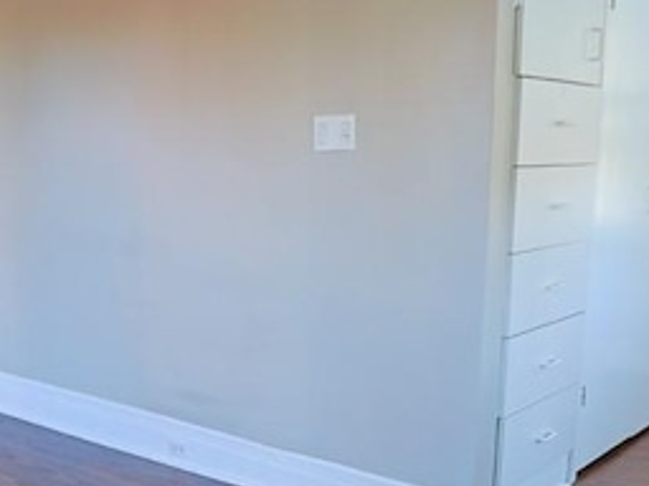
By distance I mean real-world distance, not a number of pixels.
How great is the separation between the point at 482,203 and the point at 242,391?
1.19 metres

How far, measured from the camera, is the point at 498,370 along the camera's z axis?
9.66 feet

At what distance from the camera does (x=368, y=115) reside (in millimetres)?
2972

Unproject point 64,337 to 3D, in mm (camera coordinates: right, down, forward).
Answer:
(-1217, 442, 4010)

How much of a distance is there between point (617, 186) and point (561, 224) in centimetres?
55

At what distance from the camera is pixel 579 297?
344 cm

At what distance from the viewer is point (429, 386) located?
291cm

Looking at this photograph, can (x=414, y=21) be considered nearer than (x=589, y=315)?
Yes

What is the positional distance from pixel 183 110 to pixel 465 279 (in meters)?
1.31

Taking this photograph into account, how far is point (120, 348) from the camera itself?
378cm

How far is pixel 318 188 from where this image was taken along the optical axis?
3.11m

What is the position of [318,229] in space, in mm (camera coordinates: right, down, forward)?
(-33, -39, 3118)

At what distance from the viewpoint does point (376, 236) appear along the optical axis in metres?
2.99

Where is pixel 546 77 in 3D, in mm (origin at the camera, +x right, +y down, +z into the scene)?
(670, -498, 2991)

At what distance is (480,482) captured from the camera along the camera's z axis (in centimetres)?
291

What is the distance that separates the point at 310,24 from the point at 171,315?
126cm

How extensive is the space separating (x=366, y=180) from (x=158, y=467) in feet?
4.96

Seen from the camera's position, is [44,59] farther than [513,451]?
Yes

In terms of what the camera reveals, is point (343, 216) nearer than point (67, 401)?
Yes

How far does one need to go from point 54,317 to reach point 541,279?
2.19m

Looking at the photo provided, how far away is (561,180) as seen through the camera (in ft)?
10.5
